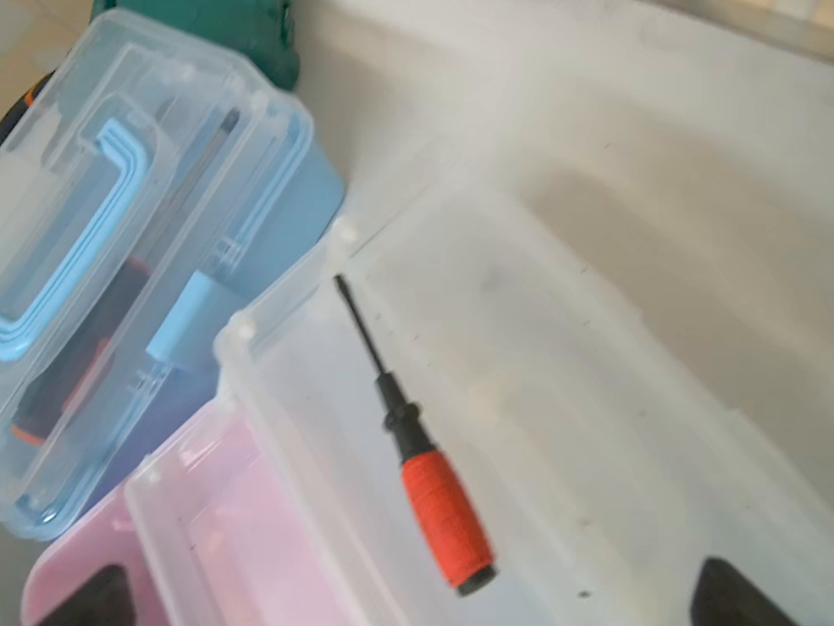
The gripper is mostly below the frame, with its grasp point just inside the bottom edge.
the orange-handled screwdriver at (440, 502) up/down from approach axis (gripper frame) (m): down 0.057
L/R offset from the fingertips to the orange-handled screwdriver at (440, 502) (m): right 0.015
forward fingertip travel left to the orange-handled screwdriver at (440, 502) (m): 0.075
